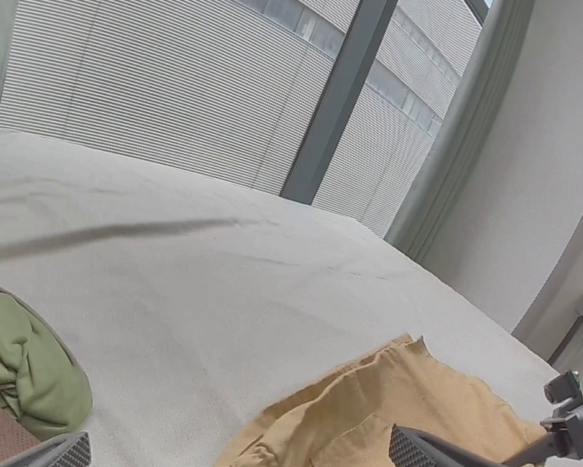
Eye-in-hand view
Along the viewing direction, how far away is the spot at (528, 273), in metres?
1.735 metres.
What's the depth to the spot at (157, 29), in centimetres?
96.6 centimetres.
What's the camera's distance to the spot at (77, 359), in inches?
8.3 inches.
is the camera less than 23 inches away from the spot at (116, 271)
Yes.
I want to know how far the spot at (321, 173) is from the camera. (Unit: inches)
60.3 inches.
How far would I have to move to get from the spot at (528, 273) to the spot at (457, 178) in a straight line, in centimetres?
71.2 centimetres.
